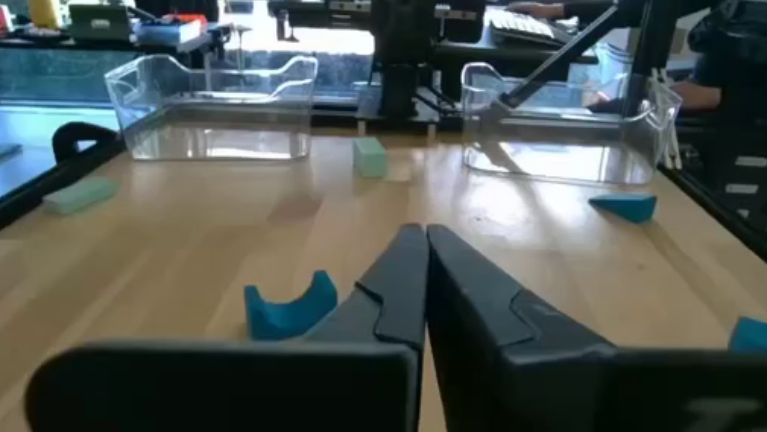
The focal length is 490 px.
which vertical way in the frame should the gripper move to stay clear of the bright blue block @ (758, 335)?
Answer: up
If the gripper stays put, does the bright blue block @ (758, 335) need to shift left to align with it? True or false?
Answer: true
